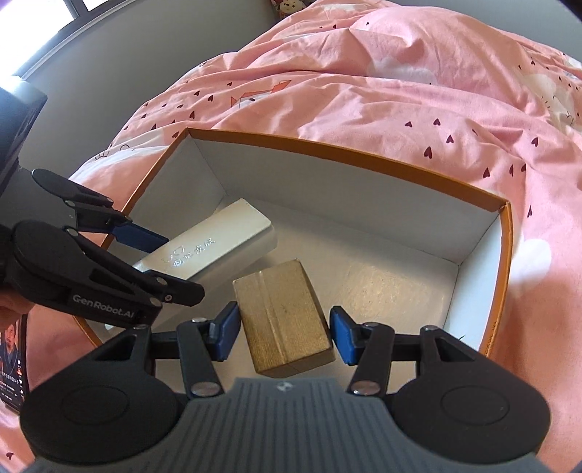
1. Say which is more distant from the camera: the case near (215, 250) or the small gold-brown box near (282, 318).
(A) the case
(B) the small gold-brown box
A
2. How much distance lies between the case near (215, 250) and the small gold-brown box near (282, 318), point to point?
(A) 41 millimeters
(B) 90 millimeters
B
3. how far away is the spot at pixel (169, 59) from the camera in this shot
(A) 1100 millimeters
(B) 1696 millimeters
A
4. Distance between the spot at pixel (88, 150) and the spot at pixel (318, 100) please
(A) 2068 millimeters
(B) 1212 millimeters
B
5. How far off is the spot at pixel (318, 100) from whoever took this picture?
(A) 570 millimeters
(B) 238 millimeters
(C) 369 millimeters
C
